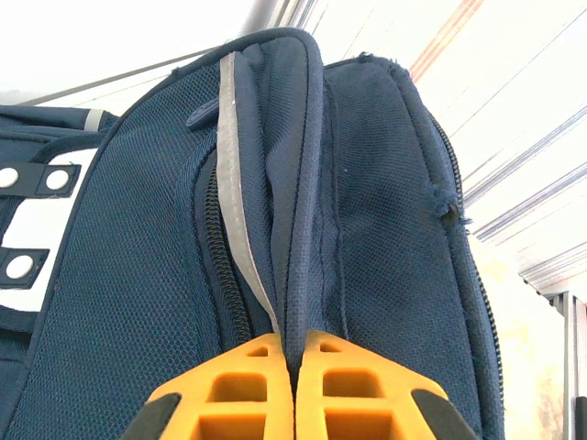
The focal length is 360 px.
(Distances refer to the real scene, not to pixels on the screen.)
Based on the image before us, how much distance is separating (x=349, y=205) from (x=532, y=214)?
640 mm

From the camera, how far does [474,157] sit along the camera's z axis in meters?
0.61

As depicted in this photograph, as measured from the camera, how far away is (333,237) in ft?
0.37

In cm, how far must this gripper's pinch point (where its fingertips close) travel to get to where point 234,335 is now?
2.1

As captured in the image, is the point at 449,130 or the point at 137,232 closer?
the point at 137,232

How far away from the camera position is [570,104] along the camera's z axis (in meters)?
0.51

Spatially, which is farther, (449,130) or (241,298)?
(449,130)

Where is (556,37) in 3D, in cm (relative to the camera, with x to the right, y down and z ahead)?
(35.9, -24.4, 47.7)

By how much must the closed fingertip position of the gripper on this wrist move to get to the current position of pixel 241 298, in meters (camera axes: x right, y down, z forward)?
(-0.015, -0.010, 0.013)

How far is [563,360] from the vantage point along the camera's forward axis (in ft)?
1.77

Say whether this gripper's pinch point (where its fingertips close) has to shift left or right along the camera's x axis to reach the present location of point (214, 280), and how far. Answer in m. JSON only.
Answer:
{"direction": "left", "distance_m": 0.024}

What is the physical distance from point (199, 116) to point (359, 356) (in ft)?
0.32

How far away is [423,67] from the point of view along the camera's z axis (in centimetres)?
58.2

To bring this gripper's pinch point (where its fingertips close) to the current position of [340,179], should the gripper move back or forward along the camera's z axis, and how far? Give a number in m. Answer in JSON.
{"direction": "forward", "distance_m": 0.027}

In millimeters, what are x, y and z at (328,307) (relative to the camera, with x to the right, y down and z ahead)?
(11, 25, 101)

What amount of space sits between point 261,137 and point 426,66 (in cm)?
56.5

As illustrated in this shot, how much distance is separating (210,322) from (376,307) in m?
0.05

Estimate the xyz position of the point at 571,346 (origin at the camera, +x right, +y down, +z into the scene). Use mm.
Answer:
(453, 206, 568)

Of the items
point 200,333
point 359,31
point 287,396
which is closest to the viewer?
point 287,396

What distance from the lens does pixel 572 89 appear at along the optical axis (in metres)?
0.50

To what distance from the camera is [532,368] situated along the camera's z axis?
500 millimetres

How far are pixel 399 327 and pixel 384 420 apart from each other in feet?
0.14

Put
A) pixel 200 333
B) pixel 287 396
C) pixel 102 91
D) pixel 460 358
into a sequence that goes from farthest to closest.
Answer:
pixel 102 91 > pixel 200 333 > pixel 460 358 > pixel 287 396

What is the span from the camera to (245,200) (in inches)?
4.04

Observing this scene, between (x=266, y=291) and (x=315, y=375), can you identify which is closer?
(x=315, y=375)

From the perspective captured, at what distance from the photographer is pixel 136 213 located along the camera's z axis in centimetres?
13.0

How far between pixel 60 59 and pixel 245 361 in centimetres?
48.6
